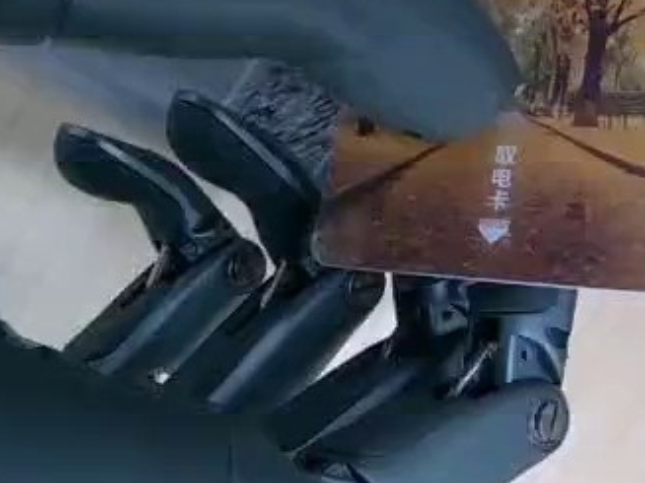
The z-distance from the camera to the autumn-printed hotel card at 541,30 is 0.123 m.
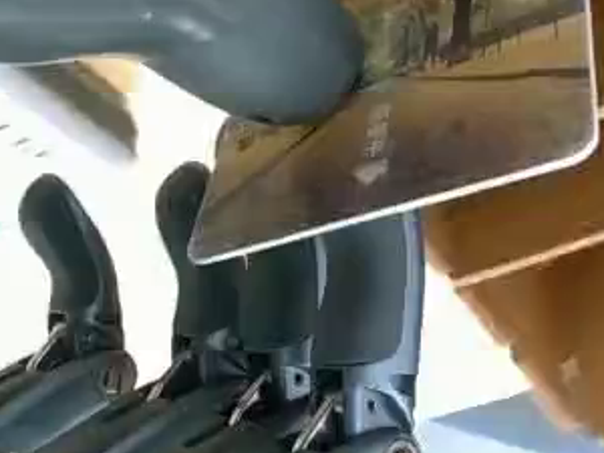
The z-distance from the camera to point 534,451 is 3.855 m.
